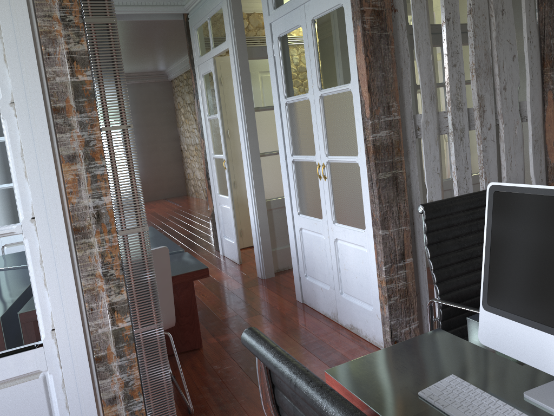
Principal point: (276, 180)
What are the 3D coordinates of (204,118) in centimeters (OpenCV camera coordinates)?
(-82, -71, 540)

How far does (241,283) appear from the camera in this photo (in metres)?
4.52

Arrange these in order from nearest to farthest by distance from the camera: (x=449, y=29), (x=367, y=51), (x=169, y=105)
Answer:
(x=367, y=51) → (x=449, y=29) → (x=169, y=105)

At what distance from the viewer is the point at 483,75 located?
257 cm

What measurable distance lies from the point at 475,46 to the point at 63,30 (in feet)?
6.55

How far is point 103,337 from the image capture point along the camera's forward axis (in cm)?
185

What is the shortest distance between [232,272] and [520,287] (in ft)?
13.0

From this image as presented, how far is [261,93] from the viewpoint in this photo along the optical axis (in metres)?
4.55

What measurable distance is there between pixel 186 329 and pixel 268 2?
7.88ft

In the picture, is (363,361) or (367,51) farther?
(367,51)

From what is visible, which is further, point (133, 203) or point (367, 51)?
point (367, 51)

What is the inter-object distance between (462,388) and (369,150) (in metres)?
1.28

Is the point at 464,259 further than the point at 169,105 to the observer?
No

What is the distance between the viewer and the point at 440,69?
899cm

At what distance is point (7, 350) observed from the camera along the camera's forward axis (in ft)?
5.72

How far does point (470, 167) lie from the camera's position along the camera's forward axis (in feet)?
8.41

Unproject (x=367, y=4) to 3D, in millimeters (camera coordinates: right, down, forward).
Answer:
(411, -801, 2175)

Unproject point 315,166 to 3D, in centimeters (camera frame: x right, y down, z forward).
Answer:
(27, -11, 334)

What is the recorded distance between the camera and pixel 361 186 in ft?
9.44

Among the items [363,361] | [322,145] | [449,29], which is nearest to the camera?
[363,361]

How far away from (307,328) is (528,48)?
88.4 inches

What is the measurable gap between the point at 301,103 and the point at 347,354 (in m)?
1.69

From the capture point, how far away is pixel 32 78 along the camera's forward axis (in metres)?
1.71
